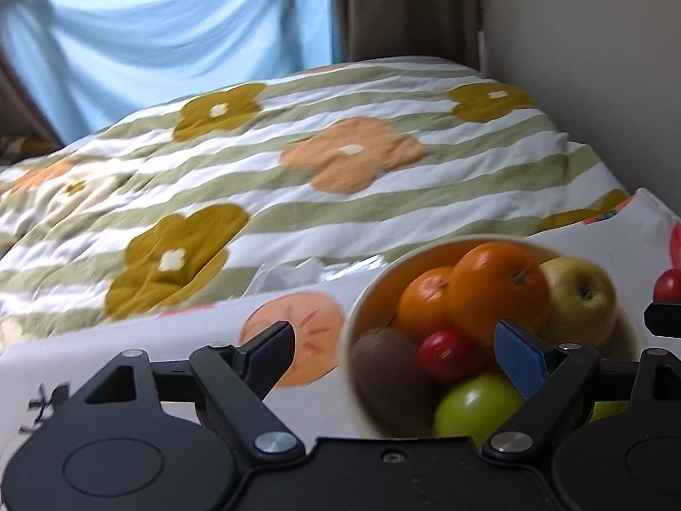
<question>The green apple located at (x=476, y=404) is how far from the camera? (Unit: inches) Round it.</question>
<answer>7</answer>
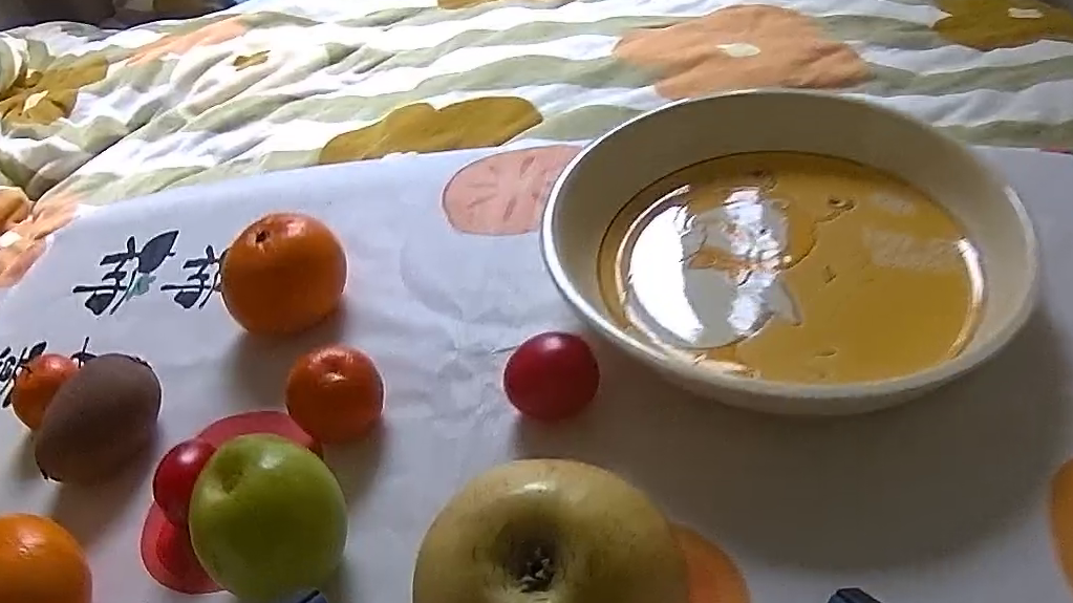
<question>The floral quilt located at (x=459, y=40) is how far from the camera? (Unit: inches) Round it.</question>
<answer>38</answer>
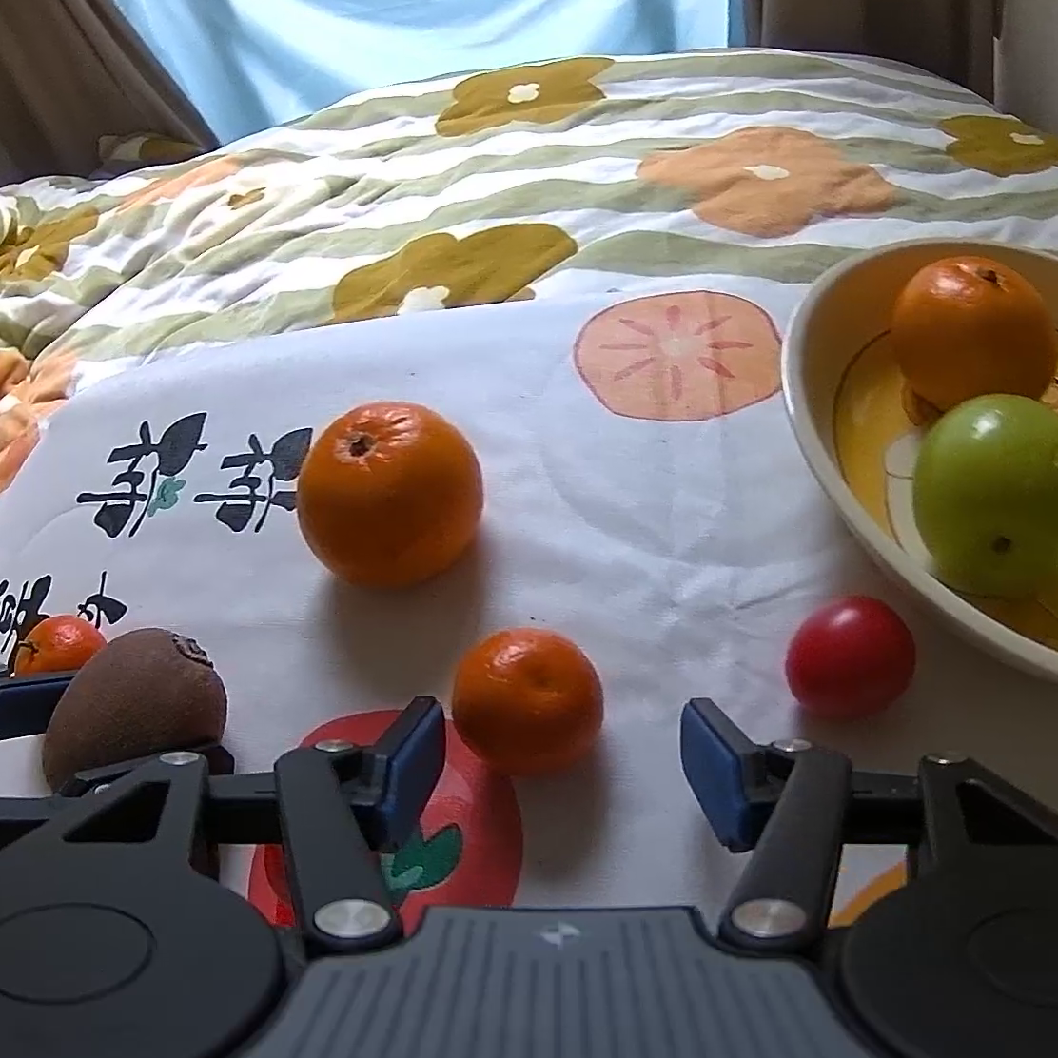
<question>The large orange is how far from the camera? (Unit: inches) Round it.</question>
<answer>8</answer>
